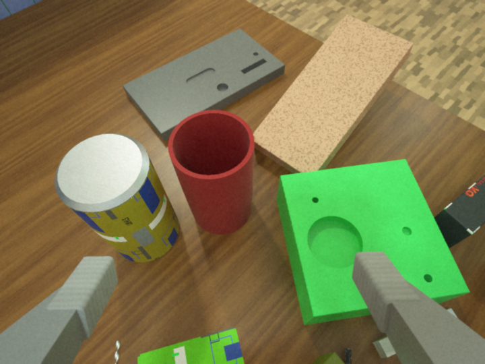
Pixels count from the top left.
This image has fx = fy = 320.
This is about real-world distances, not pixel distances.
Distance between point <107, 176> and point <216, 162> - 12 cm
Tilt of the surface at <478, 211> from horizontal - 0°
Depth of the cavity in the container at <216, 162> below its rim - 11 cm
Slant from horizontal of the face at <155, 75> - 0°
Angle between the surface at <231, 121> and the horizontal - 90°
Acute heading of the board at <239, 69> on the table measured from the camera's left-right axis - 37°
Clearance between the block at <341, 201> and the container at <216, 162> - 3 cm
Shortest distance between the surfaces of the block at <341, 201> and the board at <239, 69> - 14 cm
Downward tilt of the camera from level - 60°
